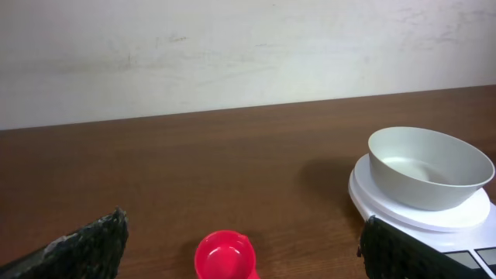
Quick one: lateral offset from the jaws to the scale at pixel (457,229)? 21.7 cm right or so.
I need to line up with the bowl at pixel (431,170). How far sideways? Should be 23.6 cm right.
From the gripper's perspective, how far above or below its aim is the scale at pixel (457,229)? I'd say 12.4 cm down.
